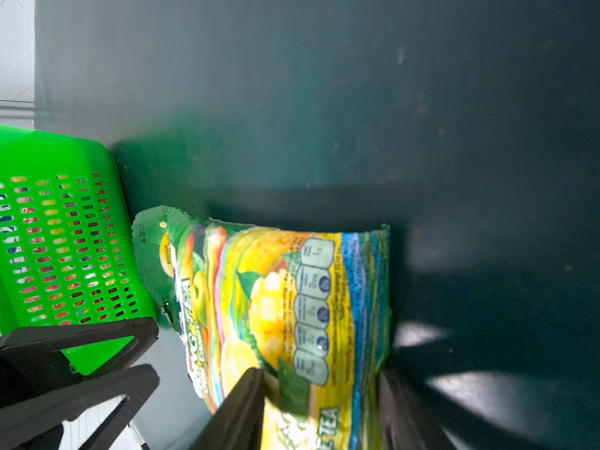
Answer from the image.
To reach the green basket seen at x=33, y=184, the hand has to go left.
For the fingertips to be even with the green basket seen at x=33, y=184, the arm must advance 5.2 inches.
